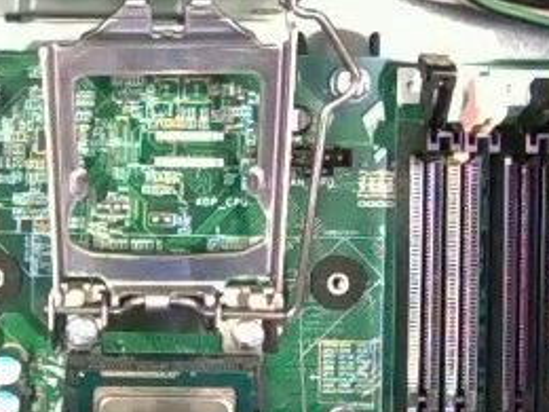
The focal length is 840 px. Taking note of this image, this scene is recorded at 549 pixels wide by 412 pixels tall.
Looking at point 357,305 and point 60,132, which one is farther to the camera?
point 357,305

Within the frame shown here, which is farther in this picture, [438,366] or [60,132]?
[438,366]

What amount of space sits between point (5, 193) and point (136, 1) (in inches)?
2.01

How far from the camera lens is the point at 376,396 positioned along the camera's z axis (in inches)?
7.59

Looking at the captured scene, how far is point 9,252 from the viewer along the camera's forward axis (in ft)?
0.58

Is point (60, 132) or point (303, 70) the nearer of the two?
point (60, 132)

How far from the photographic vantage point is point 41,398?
0.586 feet

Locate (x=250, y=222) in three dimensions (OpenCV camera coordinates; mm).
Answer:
(-6, 4, 186)

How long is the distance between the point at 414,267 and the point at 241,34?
6.7cm

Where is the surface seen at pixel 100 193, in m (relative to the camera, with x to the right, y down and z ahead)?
(-0.038, -0.003, 0.179)

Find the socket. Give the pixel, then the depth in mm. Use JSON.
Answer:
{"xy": [165, 366], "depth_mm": 175}

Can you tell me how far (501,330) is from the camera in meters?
0.19

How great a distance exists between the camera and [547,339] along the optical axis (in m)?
0.19

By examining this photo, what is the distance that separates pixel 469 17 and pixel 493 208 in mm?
44

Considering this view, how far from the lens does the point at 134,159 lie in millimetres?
180

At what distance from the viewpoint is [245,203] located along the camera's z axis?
0.18m

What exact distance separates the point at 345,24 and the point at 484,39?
3.2 centimetres

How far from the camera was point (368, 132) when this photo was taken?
18.9 centimetres
